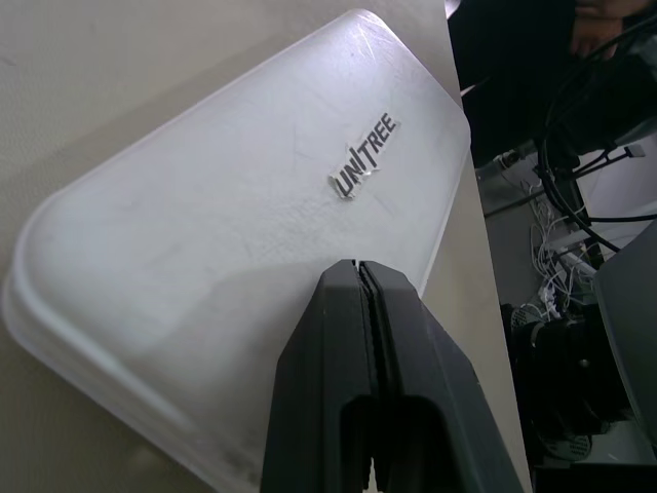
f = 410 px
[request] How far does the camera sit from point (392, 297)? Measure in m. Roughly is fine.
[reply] Somewhere near 0.08 m.
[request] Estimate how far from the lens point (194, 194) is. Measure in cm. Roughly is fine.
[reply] Roughly 9 cm from the viewpoint.
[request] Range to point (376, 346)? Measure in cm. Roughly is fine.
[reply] I'd say 7 cm.
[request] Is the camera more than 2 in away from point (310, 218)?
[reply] yes
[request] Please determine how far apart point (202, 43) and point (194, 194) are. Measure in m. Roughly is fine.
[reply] Straight line: 0.08 m.
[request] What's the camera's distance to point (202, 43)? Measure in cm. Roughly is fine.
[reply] Somewhere near 14 cm.
